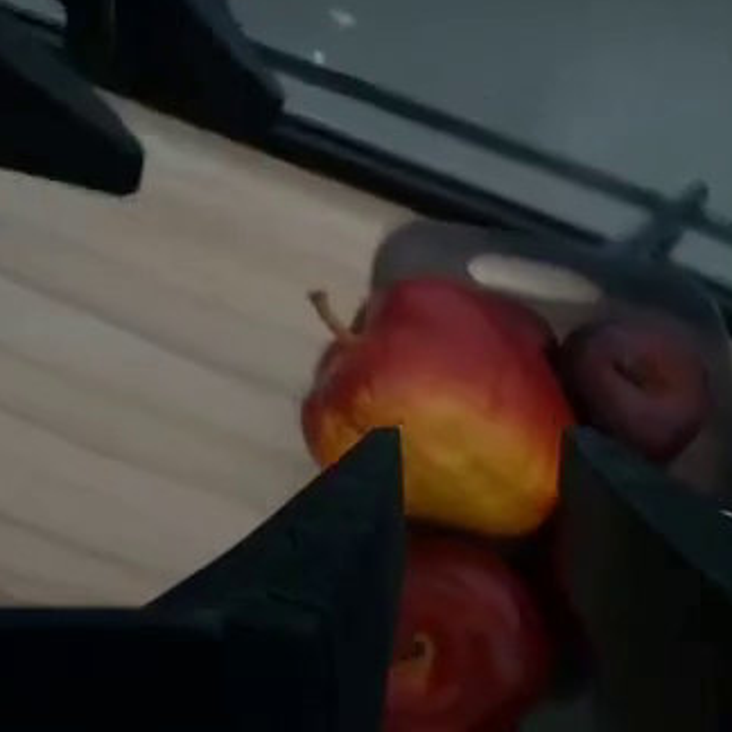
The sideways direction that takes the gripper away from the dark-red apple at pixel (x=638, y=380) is left.
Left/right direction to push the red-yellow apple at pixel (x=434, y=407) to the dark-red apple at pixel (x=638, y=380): right.
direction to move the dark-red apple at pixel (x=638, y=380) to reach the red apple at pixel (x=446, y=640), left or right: left
